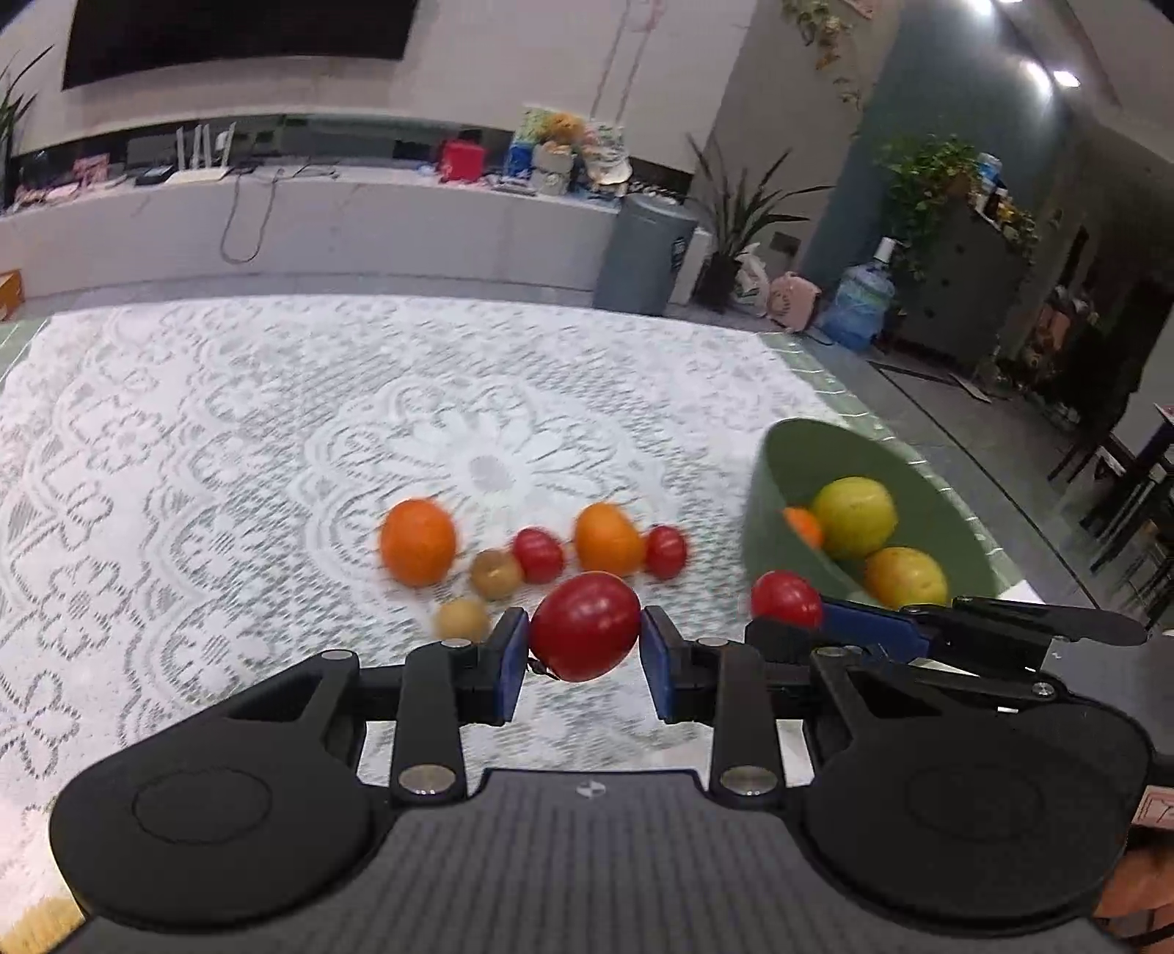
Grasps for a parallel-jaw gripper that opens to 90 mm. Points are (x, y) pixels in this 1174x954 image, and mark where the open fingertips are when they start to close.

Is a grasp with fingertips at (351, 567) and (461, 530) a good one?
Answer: Yes

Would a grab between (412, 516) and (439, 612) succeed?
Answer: Yes

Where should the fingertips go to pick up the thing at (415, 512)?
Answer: [[359, 556], [475, 566]]

